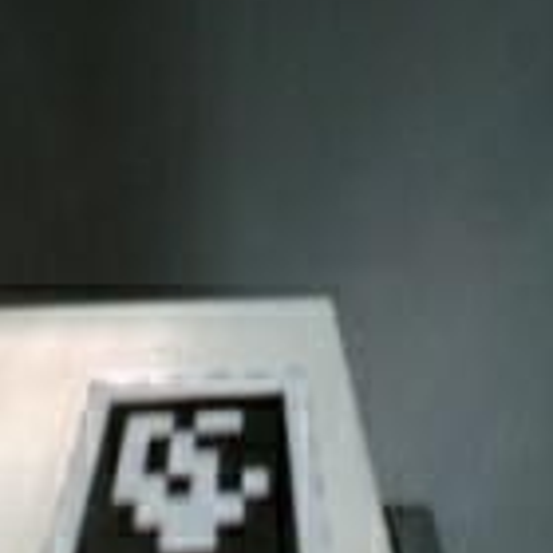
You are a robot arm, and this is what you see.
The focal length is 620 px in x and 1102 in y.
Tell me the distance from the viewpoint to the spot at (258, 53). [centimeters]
13.9 cm

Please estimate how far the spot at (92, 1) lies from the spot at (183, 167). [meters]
0.028 m

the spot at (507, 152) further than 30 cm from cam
no

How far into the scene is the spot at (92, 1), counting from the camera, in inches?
5.1 in

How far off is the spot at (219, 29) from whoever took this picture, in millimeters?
136 mm

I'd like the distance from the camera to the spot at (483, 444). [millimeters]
171 mm

